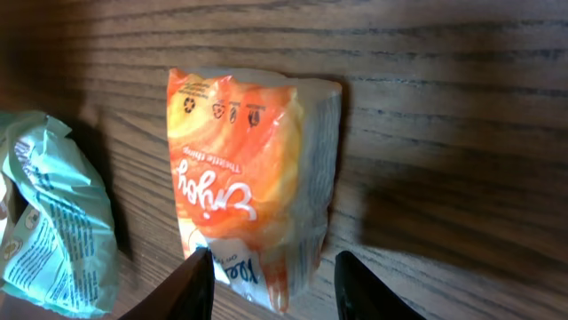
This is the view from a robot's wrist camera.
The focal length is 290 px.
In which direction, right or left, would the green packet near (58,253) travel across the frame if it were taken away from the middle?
left

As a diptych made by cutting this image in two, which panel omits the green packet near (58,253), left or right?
right

